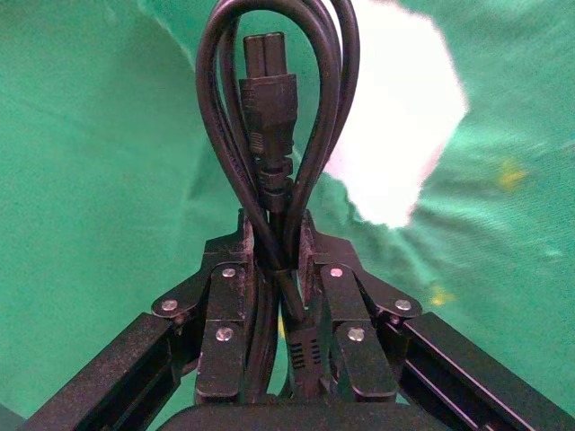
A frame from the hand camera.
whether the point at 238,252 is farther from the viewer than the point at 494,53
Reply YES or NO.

NO.

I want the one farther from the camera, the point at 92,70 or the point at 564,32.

The point at 92,70.

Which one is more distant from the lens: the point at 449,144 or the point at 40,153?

The point at 40,153.

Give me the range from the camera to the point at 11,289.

29.5 cm.

